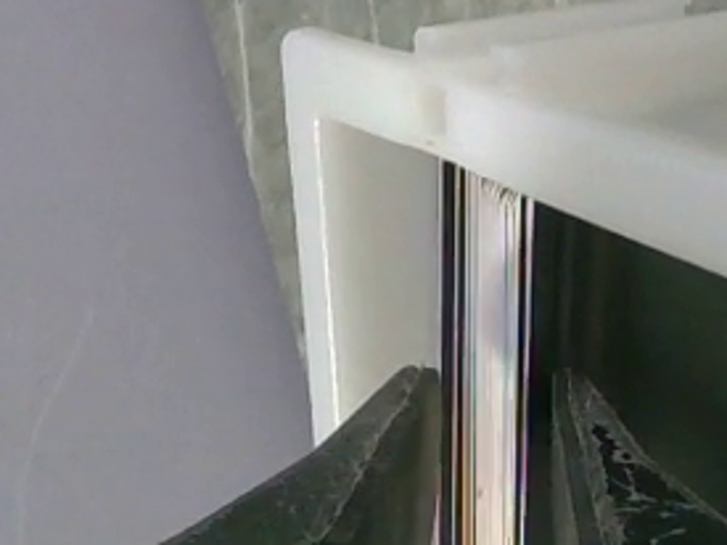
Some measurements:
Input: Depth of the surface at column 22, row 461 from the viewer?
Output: 13.3 in
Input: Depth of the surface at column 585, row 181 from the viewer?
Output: 4.1 in
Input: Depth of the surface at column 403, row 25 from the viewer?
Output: 10.2 in
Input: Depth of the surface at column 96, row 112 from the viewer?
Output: 14.0 in
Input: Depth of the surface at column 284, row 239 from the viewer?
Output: 13.7 in
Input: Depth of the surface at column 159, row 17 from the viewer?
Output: 14.5 in
